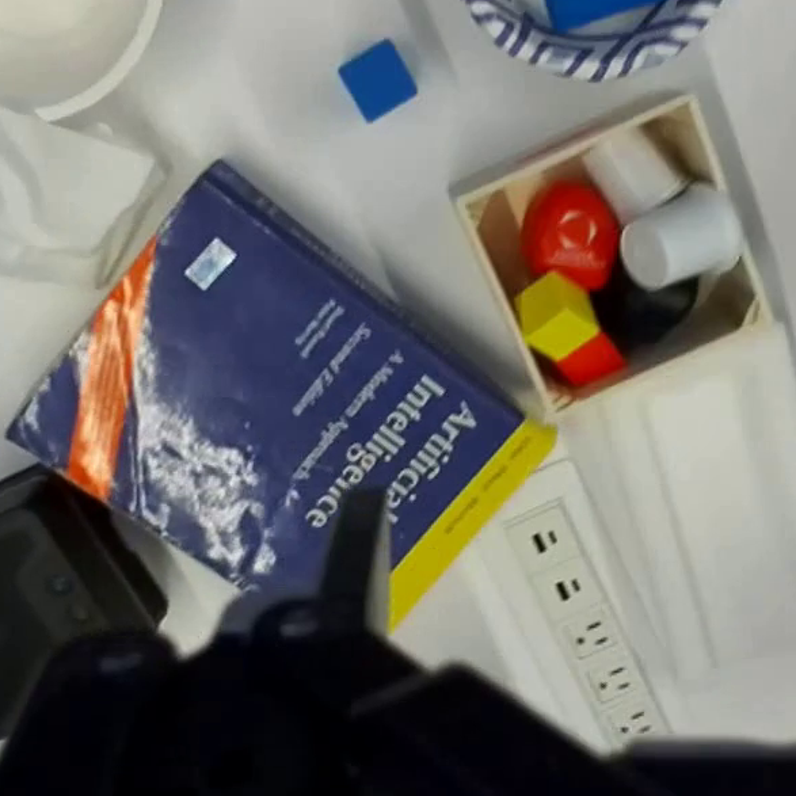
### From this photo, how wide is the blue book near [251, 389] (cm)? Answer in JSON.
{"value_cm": 24.3}

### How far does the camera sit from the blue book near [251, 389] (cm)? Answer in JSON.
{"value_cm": 55.0}

